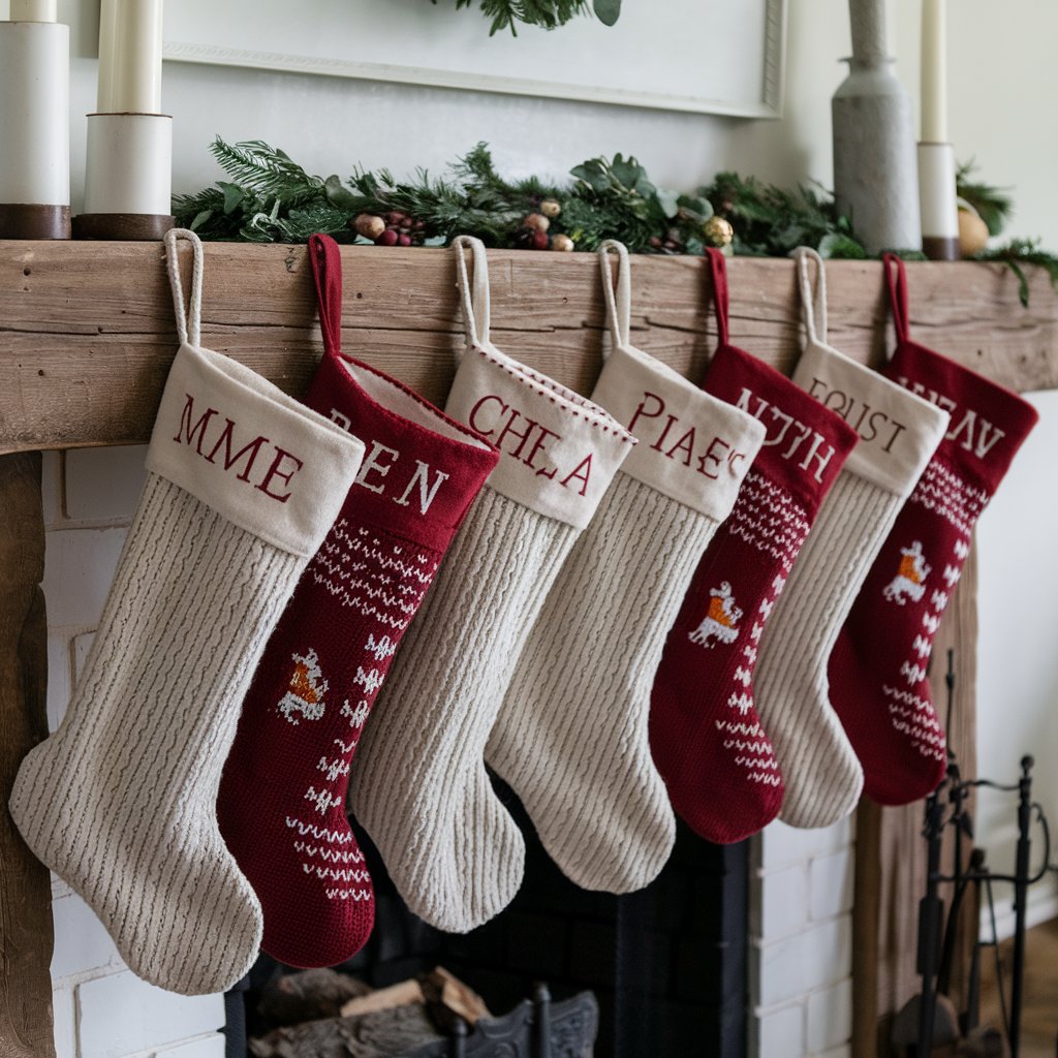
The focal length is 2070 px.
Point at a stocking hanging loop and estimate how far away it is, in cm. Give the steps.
Position in the image: (328, 289)
Opposite edges: (322, 235), (335, 355)
Size in pixels = √((335 - 322)² + (355 - 235)²) = 121 px
True size ≈ 9.3 cm
Depth = focal length · true size / size in pixels = 2070 · 9.3 / 121 = 159.1 cm
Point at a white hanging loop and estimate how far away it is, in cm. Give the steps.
Position in the image: (473, 289)
Opposite edges: (468, 235), (481, 347)
Size in pixels = √((481 - 468)² + (347 - 235)²) = 113 px
True size ≈ 9.2 cm
Depth = focal length · true size / size in pixels = 2070 · 9.2 / 113 = 168.5 cm
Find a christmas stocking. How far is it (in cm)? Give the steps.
Position in the image: (185, 665)
Opposite edges: (127, 962), (195, 237)
Size in pixels = √((195 - 127)² + (962 - 237)²) = 728 px
True size ≈ 53.9 cm
Depth = focal length · true size / size in pixels = 2070 · 53.9 / 728 = 153.3 cm
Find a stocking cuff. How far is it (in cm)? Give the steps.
Position in the image: (252, 452)
Opposite edges: (165, 384), (337, 516)
Size in pixels = √((337 - 165)² + (516 - 384)²) = 217 px
True size ≈ 15.8 cm
Depth = focal length · true size / size in pixels = 2070 · 15.8 / 217 = 150.7 cm
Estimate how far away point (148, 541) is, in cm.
153.3
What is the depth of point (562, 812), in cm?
181.8
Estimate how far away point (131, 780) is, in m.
1.548
